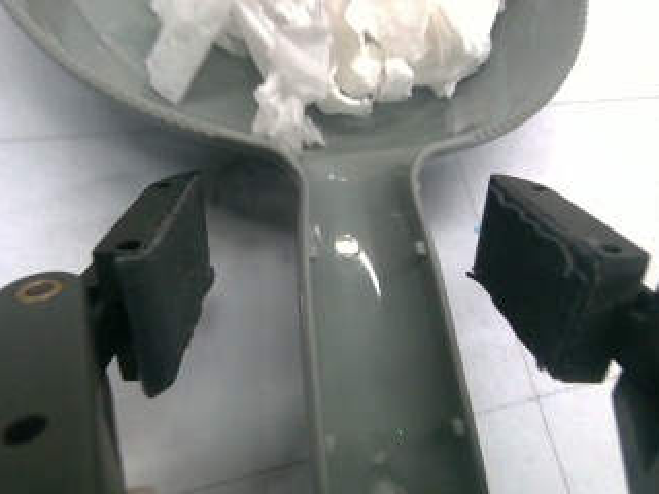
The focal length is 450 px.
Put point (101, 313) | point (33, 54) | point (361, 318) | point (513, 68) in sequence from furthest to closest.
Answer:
point (513, 68)
point (33, 54)
point (361, 318)
point (101, 313)

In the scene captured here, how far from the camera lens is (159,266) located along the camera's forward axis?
0.071m

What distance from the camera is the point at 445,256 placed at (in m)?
0.130

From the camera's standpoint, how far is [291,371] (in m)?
0.110

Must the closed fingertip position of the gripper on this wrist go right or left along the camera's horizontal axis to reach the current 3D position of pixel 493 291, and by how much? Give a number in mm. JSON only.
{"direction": "right", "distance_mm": 34}

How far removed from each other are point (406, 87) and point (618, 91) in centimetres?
9.1

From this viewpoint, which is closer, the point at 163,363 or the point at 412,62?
the point at 163,363

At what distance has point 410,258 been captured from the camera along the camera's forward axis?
9.5 cm

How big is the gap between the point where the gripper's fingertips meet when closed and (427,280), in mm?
27

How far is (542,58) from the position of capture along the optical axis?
0.455 ft

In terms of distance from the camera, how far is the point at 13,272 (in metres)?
0.103

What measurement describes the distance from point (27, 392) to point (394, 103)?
0.120 meters

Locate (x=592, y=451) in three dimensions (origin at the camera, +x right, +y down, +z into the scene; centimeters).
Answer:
(7.0, 5.5, 12.0)

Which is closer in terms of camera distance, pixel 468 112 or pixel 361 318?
pixel 361 318

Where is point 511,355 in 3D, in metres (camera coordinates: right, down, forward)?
(0.050, 0.030, 0.124)

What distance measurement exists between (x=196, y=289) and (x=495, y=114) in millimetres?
99

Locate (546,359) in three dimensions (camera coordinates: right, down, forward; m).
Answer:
(0.040, 0.021, 0.084)

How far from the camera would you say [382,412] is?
8.2 centimetres

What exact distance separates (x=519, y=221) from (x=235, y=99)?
8.4cm

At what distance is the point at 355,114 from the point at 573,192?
78 millimetres

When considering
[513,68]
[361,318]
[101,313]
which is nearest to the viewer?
[101,313]

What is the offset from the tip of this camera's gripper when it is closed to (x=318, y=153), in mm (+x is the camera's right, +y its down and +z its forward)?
(-5, -21, 14)

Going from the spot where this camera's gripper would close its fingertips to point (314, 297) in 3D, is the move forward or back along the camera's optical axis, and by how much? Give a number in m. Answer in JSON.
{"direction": "back", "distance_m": 0.018}

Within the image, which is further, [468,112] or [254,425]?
[468,112]

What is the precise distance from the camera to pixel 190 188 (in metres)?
0.088

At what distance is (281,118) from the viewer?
117mm

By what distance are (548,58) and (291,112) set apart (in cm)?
8.2
